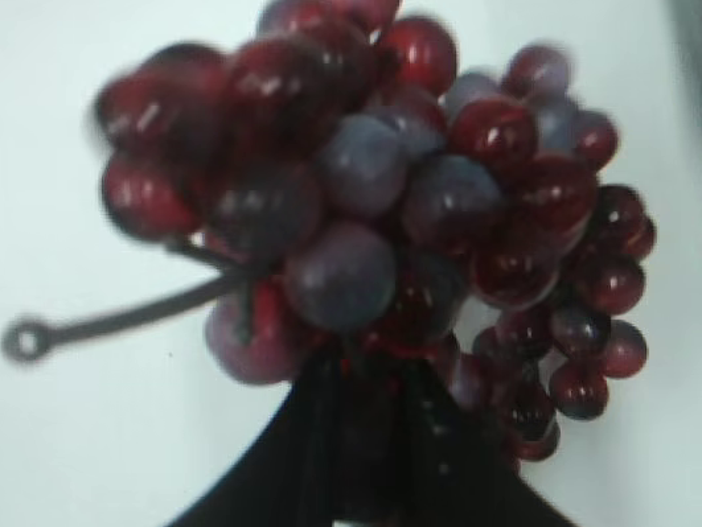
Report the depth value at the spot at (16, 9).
23.7 cm
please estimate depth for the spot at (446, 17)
23.4 cm
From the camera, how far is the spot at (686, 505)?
24.6 cm
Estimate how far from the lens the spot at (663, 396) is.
24.4 cm
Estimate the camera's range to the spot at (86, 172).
24.2 cm
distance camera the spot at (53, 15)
23.7 cm
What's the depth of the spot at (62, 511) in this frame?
25.3 cm
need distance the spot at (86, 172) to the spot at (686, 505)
25.5 cm
